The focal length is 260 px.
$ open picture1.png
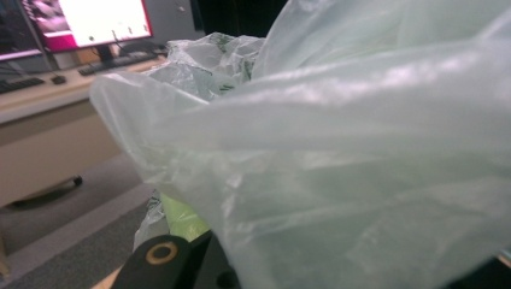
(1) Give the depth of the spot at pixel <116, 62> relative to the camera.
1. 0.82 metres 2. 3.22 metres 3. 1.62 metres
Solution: 3.
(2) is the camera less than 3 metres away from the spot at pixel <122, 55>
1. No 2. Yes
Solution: 2.
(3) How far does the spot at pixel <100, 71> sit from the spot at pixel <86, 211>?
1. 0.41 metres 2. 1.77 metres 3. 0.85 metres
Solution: 3.
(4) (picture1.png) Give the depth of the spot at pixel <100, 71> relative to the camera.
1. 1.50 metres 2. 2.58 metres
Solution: 1.
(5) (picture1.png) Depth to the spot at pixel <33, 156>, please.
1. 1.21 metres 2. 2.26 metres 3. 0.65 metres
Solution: 1.
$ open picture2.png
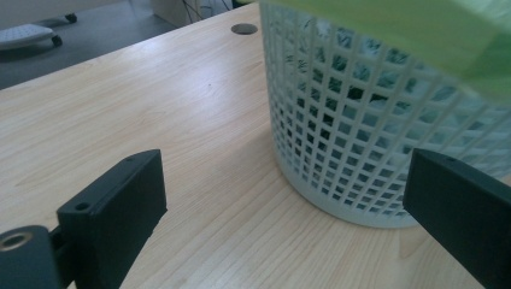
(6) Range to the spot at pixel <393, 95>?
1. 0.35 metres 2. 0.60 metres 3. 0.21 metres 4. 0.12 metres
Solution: 4.
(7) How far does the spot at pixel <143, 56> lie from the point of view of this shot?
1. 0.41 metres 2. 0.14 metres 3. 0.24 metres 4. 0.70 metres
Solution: 1.
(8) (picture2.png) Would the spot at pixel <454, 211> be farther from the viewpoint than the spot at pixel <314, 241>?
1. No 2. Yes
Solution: 1.
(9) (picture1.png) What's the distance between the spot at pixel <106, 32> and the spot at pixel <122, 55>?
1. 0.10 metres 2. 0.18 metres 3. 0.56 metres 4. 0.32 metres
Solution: 2.
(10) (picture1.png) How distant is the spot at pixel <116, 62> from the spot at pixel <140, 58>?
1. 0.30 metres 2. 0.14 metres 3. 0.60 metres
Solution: 2.
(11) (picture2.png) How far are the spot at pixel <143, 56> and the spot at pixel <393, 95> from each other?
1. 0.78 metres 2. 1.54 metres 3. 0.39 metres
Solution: 3.
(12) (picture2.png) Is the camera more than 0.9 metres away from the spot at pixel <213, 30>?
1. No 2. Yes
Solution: 1.
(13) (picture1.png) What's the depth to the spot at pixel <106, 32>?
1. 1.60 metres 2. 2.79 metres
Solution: 1.
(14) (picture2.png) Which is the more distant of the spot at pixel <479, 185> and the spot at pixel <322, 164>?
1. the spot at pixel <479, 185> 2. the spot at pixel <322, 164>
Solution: 2.
